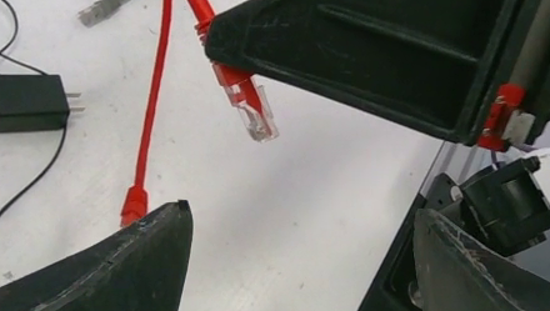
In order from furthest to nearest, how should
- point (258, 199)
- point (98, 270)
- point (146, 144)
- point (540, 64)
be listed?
point (258, 199)
point (146, 144)
point (540, 64)
point (98, 270)

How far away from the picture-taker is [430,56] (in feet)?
0.504

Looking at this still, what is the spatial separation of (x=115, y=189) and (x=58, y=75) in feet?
0.306

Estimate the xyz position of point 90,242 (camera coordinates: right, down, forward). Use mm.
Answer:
(-128, 61, 389)

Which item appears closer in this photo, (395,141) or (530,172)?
(530,172)

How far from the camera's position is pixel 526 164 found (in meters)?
0.460

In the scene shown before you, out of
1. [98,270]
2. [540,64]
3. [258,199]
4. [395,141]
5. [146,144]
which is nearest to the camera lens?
[98,270]

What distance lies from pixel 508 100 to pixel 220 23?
0.277ft

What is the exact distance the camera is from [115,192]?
416 mm

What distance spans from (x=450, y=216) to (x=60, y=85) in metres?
0.381

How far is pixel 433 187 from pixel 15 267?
0.441 m

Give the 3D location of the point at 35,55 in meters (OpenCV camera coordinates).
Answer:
(-0.186, -0.078, 0.437)

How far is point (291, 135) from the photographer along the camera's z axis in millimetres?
547

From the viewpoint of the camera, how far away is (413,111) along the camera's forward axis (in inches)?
6.26

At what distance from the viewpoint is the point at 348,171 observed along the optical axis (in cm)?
56.5

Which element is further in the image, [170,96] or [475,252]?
[170,96]

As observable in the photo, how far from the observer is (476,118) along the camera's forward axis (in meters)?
0.148

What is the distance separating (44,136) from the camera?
1.338 feet

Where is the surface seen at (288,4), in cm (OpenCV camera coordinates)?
(0.4, -4.3, 15.4)

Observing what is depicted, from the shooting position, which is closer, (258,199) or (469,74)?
(469,74)

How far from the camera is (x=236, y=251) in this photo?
1.467 ft

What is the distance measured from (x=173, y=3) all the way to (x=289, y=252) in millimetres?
272

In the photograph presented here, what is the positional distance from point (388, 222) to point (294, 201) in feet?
0.386
